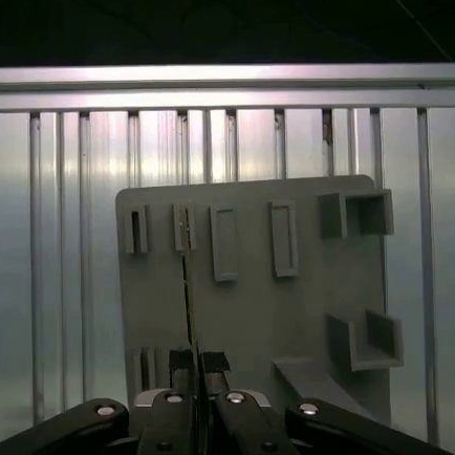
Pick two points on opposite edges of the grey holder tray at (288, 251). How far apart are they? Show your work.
Real size ≈ 20.5 cm
Edges: (124, 312), (383, 297)
Size in the image = sqrt((383 - 124)^2 + (312 - 297)^2) = 259 px
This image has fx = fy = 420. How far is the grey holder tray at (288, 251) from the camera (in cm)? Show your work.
Distance = focal length * real size / size in the image = 420 * 20.5 / 259 = 33.2 cm
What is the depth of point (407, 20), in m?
1.18
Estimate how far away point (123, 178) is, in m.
0.34
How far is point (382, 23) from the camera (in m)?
1.18
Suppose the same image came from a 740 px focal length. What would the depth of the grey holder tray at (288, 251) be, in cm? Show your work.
Distance = focal length * real size / size in the image = 740 * 20.5 / 259 = 58.6 cm
